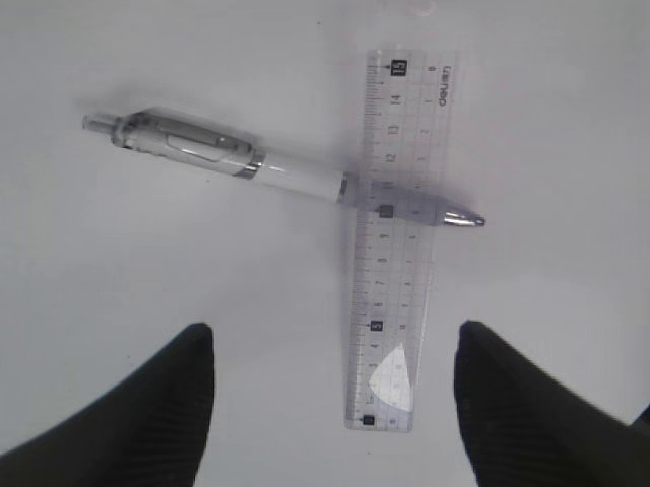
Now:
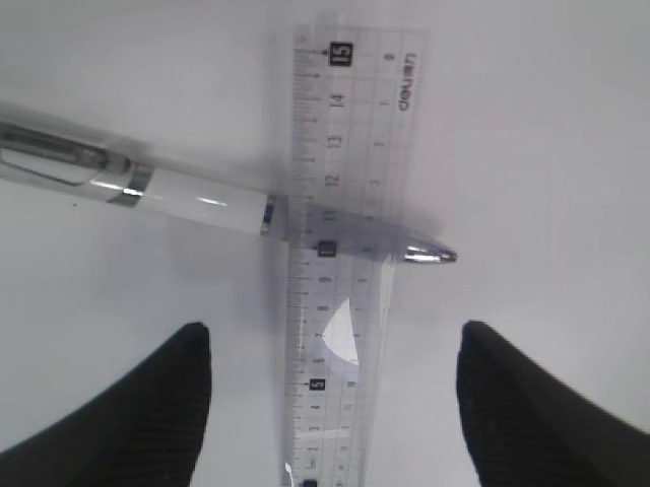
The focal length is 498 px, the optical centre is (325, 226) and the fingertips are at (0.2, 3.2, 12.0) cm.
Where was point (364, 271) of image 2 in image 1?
[413, 230]
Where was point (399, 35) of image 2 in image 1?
[439, 53]
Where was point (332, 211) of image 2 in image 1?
[390, 181]
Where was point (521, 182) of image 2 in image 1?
[534, 163]
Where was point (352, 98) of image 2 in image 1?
[406, 98]
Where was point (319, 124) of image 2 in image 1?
[382, 116]
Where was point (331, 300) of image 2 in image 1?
[388, 253]
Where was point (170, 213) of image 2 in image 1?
[275, 184]
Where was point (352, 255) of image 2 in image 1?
[405, 216]
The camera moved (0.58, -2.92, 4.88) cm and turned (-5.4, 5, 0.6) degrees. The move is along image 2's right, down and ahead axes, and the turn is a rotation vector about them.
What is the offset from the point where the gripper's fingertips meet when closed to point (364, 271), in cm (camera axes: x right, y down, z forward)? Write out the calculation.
Same point in image 1: (413, 230)
Lens distortion: small
Without the rotation = (413, 230) rotated by (5.4, -5, -0.6) degrees = (369, 182)
Disparity in y = 182 - 271 = -89 px
Pixels from centre = 182 - 226 = -44 px
Depth = (focal length × move down - pixels from centre × move ahead) / disparity = (498 × (-2.92) - (-44) × 4.88) / (-89) = (-1454.16 - (-214.72)) / (-89) = -1239.44 / (-89) = 13.9 cm
Right of the camera = (x - centre x) × depth / focal length = (364 - 325) × 13.9 / 498 = 1.1 cm
Down from the camera = (y - centre y) × depth / focal length = (271 - 226) × 13.9 / 498 = 1.3 cm
Offset = (right, down, depth) - fingertips = (1.1, 1.3, 13.9) - (0.2, 3.2, 12.0) = (0.9, -1.9, 1.9) cm
Would closing now pinch that exact spot? no
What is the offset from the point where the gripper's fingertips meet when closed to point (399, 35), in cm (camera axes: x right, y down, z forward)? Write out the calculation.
Same point in image 1: (439, 53)
Lens distortion: small
Without the rotation = (439, 53) rotated by (5.4, -5, -0.6) degrees = (395, 1)
Disparity in y = 1 - 35 = -34 px
Pixels from centre = 1 - 226 = -225 px
Depth = (focal length × move down - pixels from centre × move ahead) / disparity = (498 × (-2.92) - (-225) × 4.88) / (-34) = (-1454.16 - (-1098)) / (-34) = -356.16 / (-34) = 10.5 cm
Right of the camera = (x - centre x) × depth / focal length = (399 - 325) × 10.5 / 498 = 1.6 cm
Down from the camera = (y - centre y) × depth / focal length = (35 - 226) × 10.5 / 498 = -4.0 cm
Offset = (right, down, depth) - fingertips = (1.6, -4.0, 10.5) - (0.2, 3.2, 12.0) = (1.4, -7.2, -1.5) cm
Would closing now pinch that exact spot? no
